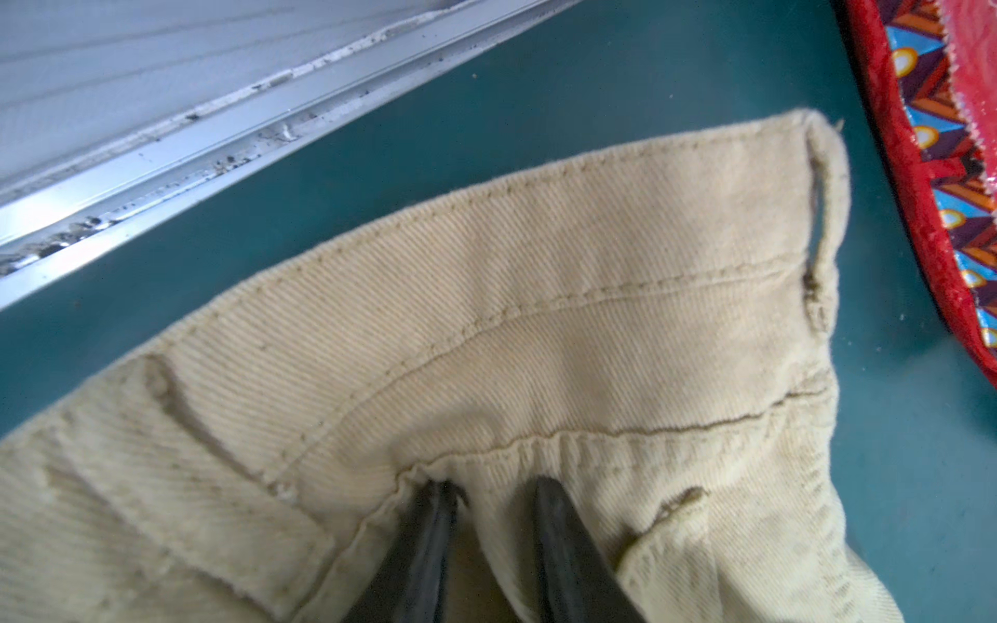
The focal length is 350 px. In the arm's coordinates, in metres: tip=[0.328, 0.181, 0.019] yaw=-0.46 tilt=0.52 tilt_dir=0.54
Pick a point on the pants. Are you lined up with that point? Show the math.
Pants: at (539, 323)
Spot straight below the gripper: (495, 502)
Gap right in the picture ≈ 0.009 m
Gap up in the picture ≈ 0.047 m
Picture right, in the arm's axes = (cos(yaw), sin(yaw)) = (cos(-0.46), sin(-0.46)) = (0.896, -0.444)
Picture up, in the arm's axes = (-sin(yaw), cos(yaw)) = (0.444, 0.896)
Move = gap right * picture right + gap up * picture up = 0.009 * (0.896, -0.444) + 0.047 * (0.444, 0.896) = (0.029, 0.038) m
Target = tip + move = (0.328, 0.181) + (0.029, 0.038) = (0.357, 0.219) m
Distance to move = sqrt(0.029^2 + 0.038^2) = 0.048 m
Lined up (within 0.02 m)? 0.048 >= 0.02, so no
